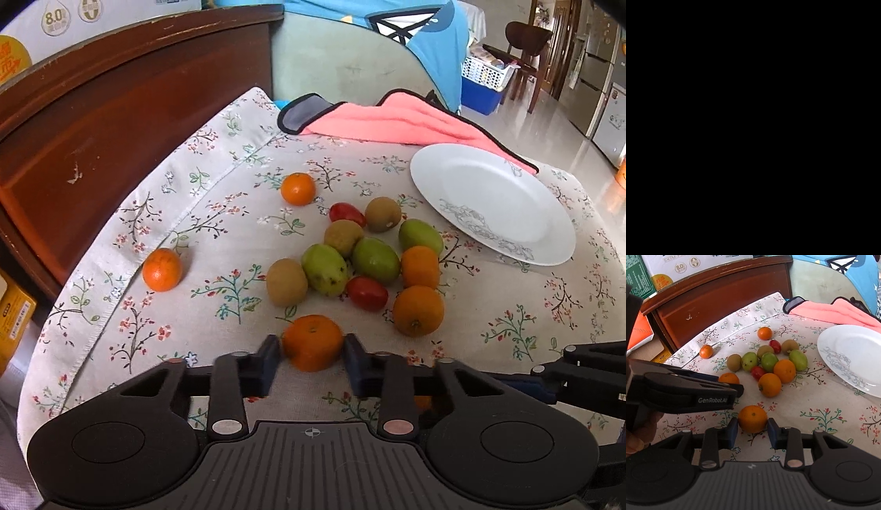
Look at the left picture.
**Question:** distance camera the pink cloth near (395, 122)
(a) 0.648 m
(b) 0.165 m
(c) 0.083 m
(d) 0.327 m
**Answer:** d

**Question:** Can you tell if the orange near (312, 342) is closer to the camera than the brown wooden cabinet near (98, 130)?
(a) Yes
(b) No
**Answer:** a

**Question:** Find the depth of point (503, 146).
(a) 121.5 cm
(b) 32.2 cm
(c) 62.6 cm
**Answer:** b

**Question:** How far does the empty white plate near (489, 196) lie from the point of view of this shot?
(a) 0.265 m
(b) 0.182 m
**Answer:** a

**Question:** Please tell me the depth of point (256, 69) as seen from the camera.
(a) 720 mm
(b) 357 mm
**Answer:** b

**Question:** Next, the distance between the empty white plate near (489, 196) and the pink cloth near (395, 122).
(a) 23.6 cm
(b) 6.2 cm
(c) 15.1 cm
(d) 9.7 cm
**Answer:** c

